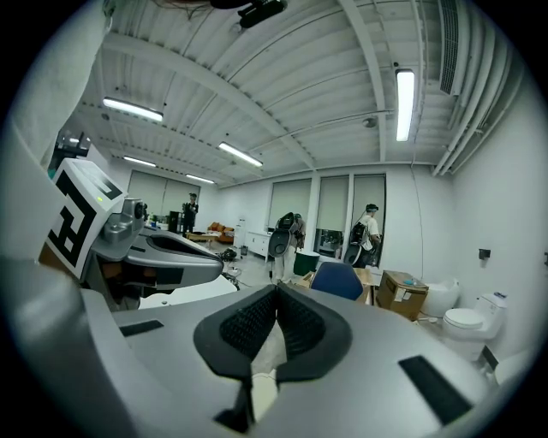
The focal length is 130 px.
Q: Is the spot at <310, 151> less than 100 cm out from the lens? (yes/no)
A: No
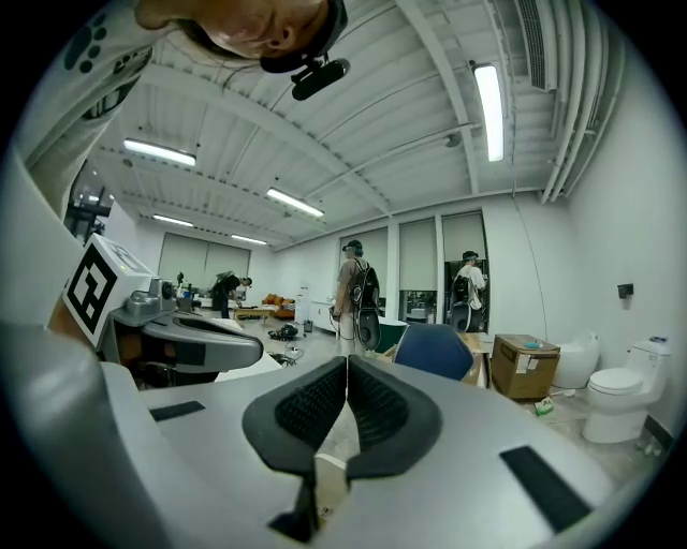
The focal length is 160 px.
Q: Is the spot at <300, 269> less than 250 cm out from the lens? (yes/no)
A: No
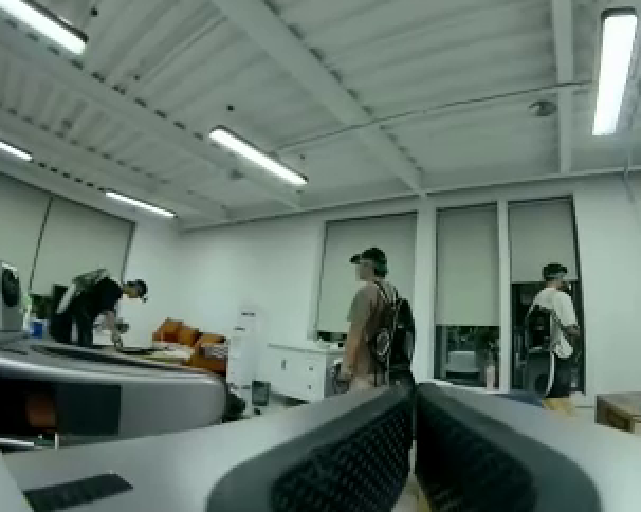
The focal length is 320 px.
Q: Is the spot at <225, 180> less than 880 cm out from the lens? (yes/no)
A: Yes
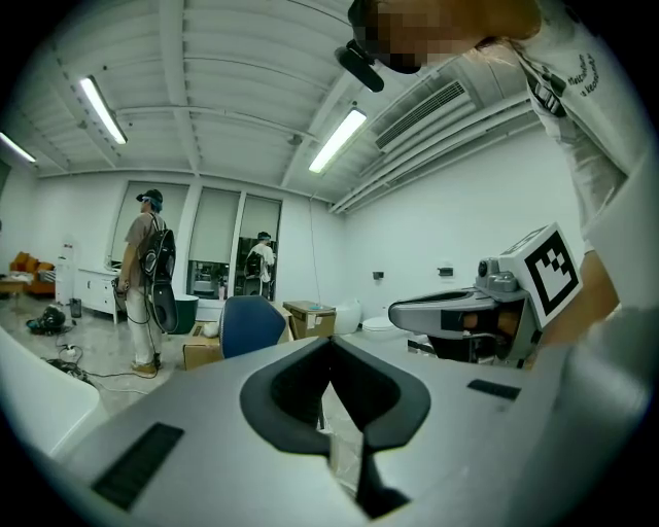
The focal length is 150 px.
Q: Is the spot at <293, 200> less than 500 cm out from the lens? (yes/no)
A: Yes
